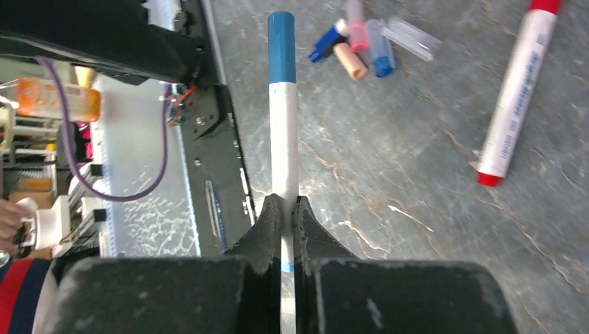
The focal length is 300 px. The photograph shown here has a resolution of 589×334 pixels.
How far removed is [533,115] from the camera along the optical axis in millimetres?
160

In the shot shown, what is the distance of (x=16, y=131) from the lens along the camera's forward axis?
3347 mm

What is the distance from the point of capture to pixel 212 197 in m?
0.370

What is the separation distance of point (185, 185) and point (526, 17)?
1.291ft

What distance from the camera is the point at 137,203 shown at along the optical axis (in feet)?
1.792

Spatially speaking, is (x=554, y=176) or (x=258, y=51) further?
(x=258, y=51)

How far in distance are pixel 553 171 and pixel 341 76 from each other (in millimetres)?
153

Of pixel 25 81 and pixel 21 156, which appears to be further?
pixel 21 156

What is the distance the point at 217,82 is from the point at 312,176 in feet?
0.605

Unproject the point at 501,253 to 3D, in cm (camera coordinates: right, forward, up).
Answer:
(11.8, 16.9, -4.9)

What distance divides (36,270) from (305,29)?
1051mm

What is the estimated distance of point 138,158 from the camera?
1.791 feet

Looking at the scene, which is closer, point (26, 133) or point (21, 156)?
point (21, 156)

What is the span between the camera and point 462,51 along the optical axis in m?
0.184

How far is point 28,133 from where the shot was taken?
3.334 m

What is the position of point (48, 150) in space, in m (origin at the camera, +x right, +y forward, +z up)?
(-2.520, 3.071, 0.179)

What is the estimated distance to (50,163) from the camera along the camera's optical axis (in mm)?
3077

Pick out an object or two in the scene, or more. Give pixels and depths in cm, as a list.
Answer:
- pen [283,140]: 13.7 cm
